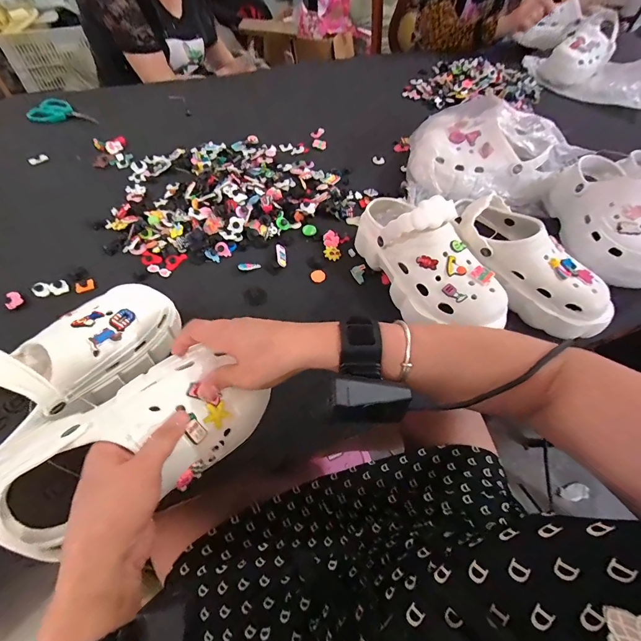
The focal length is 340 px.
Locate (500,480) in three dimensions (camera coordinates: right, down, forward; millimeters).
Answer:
(291, 258, 557)

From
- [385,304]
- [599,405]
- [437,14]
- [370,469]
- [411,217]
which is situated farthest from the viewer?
[437,14]

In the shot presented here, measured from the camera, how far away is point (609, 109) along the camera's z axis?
0.930 meters

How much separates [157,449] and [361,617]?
0.270m

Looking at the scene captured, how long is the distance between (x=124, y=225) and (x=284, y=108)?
2.015 metres

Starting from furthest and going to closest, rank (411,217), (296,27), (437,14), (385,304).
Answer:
(296,27) > (437,14) > (385,304) > (411,217)

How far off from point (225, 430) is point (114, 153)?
0.645 meters

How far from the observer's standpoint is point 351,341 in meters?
0.292

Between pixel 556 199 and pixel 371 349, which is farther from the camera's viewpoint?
pixel 556 199

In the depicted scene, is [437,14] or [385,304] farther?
[437,14]

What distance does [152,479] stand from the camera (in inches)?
10.35

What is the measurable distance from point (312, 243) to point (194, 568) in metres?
0.509

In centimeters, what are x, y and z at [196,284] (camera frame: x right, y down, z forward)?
(-19.2, -5.5, 53.6)

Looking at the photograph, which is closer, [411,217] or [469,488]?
[411,217]

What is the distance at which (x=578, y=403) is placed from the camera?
29.2 centimetres

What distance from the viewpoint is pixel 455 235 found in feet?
1.563

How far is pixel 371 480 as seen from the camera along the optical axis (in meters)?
0.583

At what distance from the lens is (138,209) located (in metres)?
0.600

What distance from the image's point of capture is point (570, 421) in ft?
0.974

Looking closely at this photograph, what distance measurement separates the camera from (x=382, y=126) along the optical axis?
3.074 feet

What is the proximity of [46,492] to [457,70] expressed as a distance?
121.0 centimetres

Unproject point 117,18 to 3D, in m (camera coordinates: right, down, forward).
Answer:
(-0.478, -0.711, 0.813)

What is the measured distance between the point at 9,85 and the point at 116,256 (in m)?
2.386
